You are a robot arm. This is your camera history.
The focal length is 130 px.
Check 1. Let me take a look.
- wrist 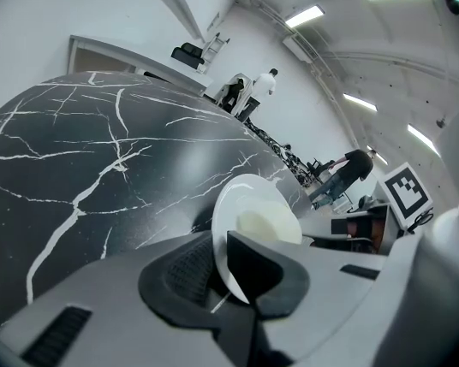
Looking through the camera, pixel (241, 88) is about 6.7 feet away.
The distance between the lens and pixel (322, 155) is 17.1 feet.
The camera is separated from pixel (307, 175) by 13.5 feet.
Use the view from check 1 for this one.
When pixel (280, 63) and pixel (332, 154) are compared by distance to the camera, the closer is pixel (280, 63).
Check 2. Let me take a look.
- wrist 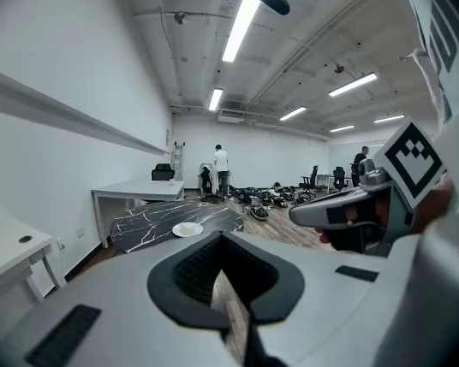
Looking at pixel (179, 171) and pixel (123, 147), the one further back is pixel (179, 171).
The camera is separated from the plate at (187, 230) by 2.0 feet.
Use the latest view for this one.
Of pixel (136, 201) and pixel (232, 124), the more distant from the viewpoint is pixel (232, 124).
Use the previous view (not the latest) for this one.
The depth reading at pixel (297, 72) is 10.0 feet.
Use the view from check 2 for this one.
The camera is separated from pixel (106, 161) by 4.0 feet.
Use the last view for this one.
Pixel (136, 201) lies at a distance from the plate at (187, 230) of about 6.9 feet.
